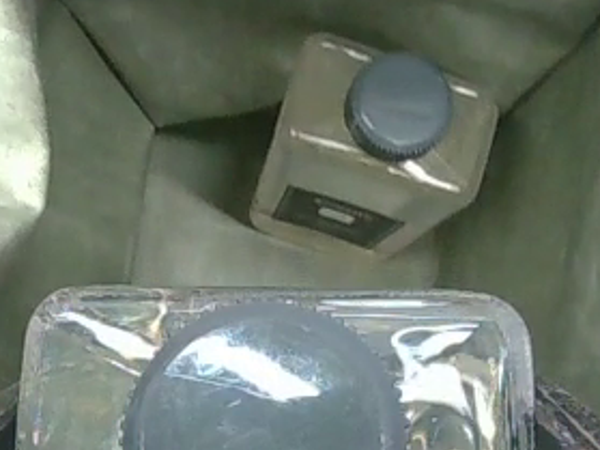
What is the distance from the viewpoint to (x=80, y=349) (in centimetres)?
11.7

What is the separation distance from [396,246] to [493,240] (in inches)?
2.05

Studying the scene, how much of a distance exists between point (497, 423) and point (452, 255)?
30.5cm

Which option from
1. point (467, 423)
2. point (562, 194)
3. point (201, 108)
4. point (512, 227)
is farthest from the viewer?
point (201, 108)

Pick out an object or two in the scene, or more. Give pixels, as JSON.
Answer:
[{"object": "clear bottle", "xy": [265, 429]}]

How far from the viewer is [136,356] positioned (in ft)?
0.38

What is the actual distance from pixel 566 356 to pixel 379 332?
0.589ft

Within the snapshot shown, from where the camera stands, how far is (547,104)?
1.047 ft

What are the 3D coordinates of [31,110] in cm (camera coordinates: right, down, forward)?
(-7.1, -3.0, 22.7)

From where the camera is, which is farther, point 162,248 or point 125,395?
point 162,248

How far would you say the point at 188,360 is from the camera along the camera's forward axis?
10.3cm

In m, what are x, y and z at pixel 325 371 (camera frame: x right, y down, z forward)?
(0.003, 0.018, 0.103)

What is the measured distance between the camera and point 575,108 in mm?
297

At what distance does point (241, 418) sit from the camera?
0.10 metres

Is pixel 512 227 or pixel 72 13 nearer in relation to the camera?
pixel 72 13

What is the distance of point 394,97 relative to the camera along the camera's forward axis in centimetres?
28.3

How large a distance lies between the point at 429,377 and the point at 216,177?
0.34 m

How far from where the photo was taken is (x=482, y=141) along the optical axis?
0.975 ft
